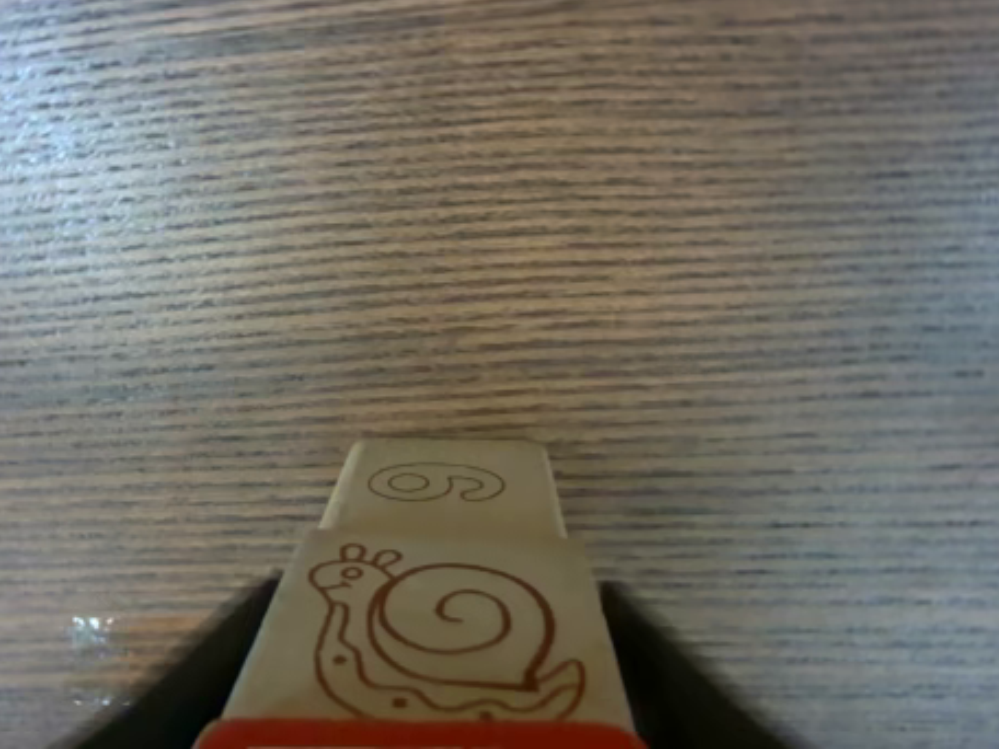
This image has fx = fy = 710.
Query: What movement along the gripper's own three axes takes its tips to the wooden cube near <450, 487>, in millimeters? Number only. Count right and down and forward as positive.
Result: (2, -17, 5)
